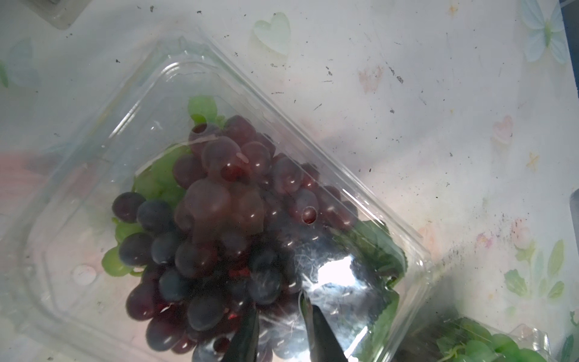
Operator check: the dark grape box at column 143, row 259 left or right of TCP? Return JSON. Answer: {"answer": "left"}
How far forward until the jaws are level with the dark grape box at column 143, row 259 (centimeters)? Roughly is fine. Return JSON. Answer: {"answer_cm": 2}
